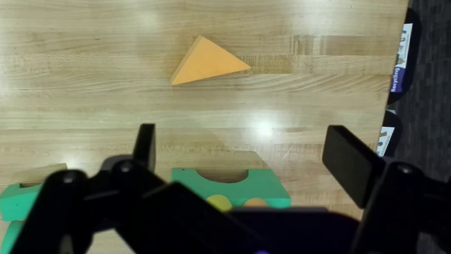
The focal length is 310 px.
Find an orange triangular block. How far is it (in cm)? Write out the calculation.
Pixel: (209, 62)
Edge pixels: (202, 36), (210, 77)
Size in the image = √((210 − 202)² + (77 − 36)²) = 42 px
Physical size ≈ 5.1 cm
Distance from the camera = focal length × physical size / size in the image = 310 × 5.1 / 42 = 37.6 cm
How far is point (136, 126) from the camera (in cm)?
44.2
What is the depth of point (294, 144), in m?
0.466
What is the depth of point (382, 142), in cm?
103.8
